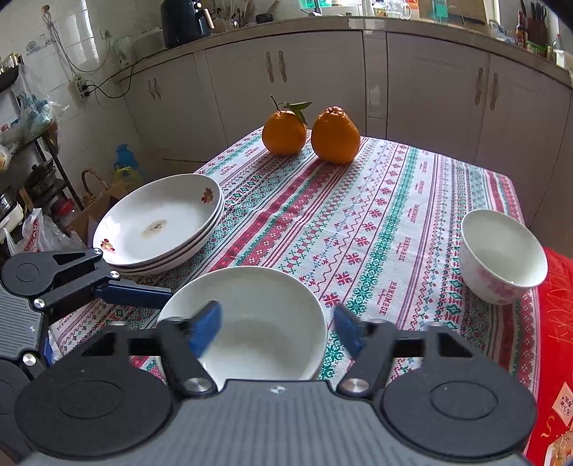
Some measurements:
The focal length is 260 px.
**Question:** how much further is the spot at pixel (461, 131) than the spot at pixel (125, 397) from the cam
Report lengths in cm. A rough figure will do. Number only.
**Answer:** 71

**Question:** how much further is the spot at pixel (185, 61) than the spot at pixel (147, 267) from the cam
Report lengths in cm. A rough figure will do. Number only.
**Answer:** 82

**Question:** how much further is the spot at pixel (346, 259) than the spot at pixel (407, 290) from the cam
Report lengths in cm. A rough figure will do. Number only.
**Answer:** 4

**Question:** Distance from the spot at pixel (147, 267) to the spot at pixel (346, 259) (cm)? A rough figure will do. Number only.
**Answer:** 21

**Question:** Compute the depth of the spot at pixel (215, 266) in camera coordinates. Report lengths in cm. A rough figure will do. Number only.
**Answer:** 29

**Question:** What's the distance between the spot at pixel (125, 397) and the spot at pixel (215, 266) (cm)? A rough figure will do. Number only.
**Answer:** 25

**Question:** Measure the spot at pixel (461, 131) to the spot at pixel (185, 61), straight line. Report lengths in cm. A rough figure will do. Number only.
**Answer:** 131

